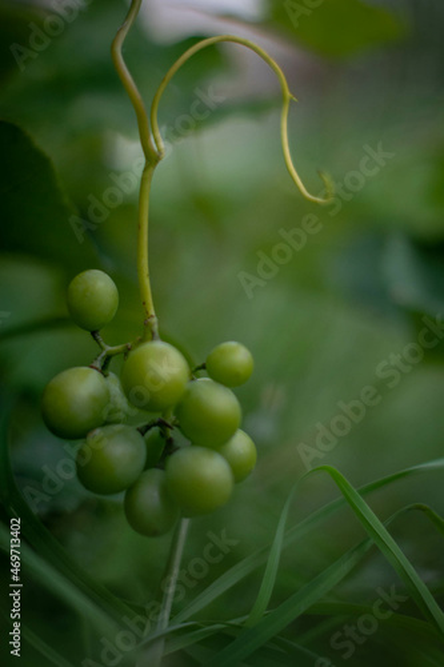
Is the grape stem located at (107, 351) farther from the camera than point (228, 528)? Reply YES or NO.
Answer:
NO.
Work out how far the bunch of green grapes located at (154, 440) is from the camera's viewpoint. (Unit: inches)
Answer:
9 inches.
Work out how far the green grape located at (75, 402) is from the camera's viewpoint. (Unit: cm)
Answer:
22 centimetres.
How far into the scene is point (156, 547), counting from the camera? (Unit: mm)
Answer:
311 millimetres.
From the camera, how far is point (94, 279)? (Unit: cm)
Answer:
23 centimetres.
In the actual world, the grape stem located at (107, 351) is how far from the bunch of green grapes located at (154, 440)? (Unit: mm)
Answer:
25 millimetres.
